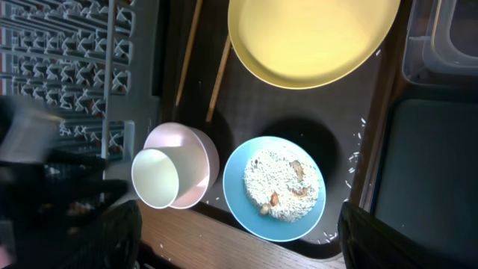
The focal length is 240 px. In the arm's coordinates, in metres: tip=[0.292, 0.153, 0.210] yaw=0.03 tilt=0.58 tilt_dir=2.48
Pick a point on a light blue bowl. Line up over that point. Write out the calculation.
Light blue bowl: pixel (278, 231)
Spot straight below the gripper: (319, 151)
Gap right in the picture: about -0.039 m
Gap up in the picture: about -0.094 m
Picture right, in the arm's axes = (cos(yaw), sin(yaw)) = (cos(0.03), sin(0.03)) = (1.000, 0.030)
Picture up, in the arm's axes = (-sin(yaw), cos(yaw)) = (-0.030, 1.000)
Move = gap right * picture right + gap up * picture up = -0.039 * (1.000, 0.030) + (-0.094) * (-0.030, 1.000) = (-0.036, -0.095) m
New position = tip + move = (0.292, 0.153) + (-0.036, -0.095) = (0.256, 0.058) m
Distance to move = sqrt((-0.036)^2 + (-0.095)^2) = 0.102 m
Lined up before moving (within 0.02 m)? 0.102 >= 0.02, so no
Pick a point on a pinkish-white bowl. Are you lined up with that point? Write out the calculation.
Pinkish-white bowl: pixel (172, 134)
Spot straight below the gripper: (319, 151)
Gap right in the picture: about -0.189 m
Gap up in the picture: about 0.016 m
Picture right, in the arm's axes = (cos(yaw), sin(yaw)) = (cos(0.03), sin(0.03)) = (1.000, 0.030)
Picture up, in the arm's axes = (-sin(yaw), cos(yaw)) = (-0.030, 1.000)
Move = gap right * picture right + gap up * picture up = -0.189 * (1.000, 0.030) + 0.016 * (-0.030, 1.000) = (-0.189, 0.010) m
New position = tip + move = (0.292, 0.153) + (-0.189, 0.010) = (0.103, 0.163) m
Distance to move = sqrt((-0.189)^2 + 0.010^2) = 0.189 m
Lined up (within 0.02 m)? 0.189 >= 0.02, so no
